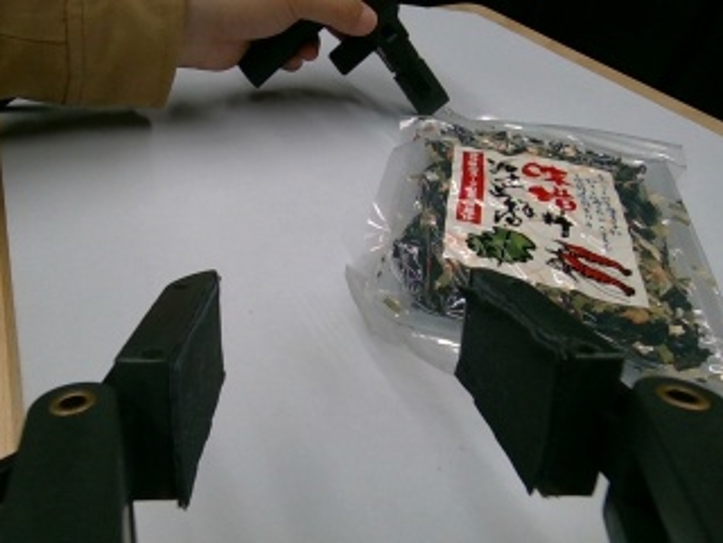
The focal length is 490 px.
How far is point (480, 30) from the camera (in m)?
0.523
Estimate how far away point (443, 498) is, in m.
0.181
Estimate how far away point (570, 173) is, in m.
0.308
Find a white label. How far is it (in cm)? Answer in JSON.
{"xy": [534, 227], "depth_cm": 26.6}
